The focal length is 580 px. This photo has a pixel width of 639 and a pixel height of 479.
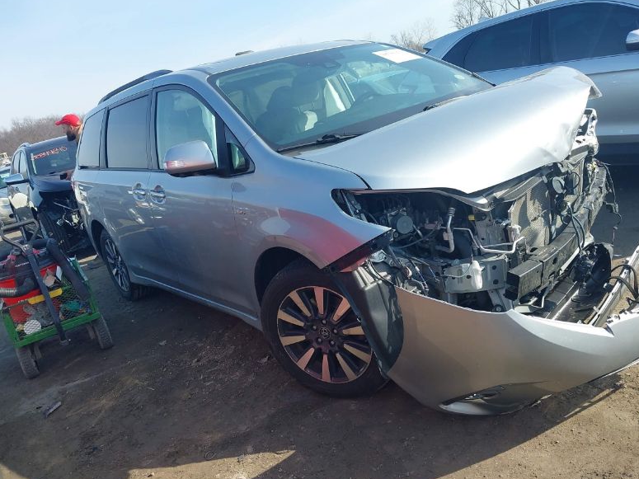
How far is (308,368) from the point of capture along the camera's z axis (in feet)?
10.4

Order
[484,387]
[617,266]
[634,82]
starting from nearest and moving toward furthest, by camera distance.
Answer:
1. [484,387]
2. [617,266]
3. [634,82]

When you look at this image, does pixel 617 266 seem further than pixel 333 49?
No

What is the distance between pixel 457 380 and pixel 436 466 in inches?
16.2

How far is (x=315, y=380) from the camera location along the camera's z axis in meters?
3.16

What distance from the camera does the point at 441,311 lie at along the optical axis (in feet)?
7.83

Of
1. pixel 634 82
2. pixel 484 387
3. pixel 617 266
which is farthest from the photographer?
pixel 634 82

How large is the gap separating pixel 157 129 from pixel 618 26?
4.17m

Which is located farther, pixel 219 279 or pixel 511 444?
pixel 219 279

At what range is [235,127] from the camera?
3.33m

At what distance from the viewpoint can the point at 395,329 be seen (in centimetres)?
255

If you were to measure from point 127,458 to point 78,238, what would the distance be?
6.34 m

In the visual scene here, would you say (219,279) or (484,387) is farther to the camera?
(219,279)

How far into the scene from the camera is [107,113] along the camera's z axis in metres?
5.19

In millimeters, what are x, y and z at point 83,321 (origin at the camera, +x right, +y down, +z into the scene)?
(-1859, 643, 4569)

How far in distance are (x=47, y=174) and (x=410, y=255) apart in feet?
27.4

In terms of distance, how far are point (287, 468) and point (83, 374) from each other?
2.33 meters

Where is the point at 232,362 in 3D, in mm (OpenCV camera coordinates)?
(-599, 850, 4006)

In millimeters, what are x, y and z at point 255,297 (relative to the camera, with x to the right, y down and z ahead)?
(-380, 341, 3423)

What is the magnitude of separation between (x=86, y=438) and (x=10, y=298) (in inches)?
53.8

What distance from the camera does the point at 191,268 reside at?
403 centimetres

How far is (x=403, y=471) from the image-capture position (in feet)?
8.47

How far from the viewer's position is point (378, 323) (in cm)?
254
